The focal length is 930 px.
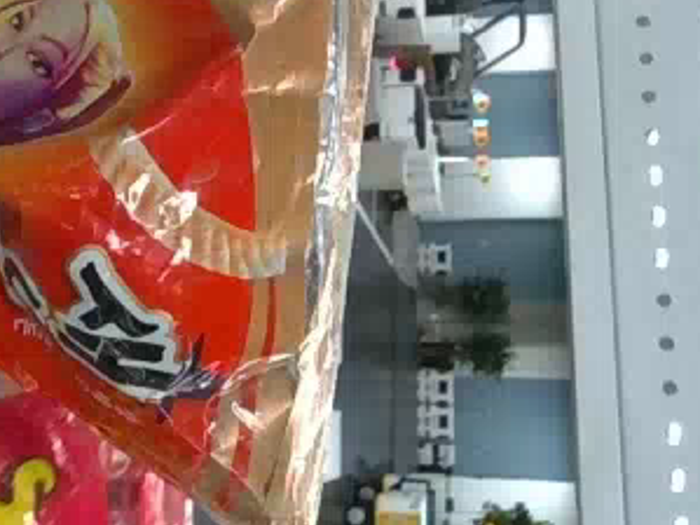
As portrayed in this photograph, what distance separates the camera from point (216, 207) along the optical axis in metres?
0.142

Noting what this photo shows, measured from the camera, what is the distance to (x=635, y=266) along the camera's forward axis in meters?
0.370

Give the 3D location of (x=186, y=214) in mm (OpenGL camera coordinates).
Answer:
(-25, 7, -139)

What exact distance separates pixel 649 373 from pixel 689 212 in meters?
0.063

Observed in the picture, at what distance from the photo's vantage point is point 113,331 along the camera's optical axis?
14.1 cm

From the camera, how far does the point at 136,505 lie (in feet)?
1.155

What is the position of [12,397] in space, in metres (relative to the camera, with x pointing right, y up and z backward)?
(-0.132, -0.053, -0.355)

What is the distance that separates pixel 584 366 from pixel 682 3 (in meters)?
0.152

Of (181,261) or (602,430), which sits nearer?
(181,261)

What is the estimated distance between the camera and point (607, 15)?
0.387 m

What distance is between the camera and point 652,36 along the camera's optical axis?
15.09 inches

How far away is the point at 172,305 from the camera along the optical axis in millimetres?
141

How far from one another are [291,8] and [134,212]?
41 mm

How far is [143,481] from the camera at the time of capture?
35.5 centimetres

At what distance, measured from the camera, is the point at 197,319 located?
14.4 centimetres

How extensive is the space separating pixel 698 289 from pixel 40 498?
255mm

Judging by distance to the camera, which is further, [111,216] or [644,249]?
[644,249]

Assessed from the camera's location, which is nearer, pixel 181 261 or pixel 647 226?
pixel 181 261

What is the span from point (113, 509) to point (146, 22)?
24.8 cm

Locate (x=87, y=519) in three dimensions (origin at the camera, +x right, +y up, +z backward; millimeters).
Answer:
(-96, -94, -339)
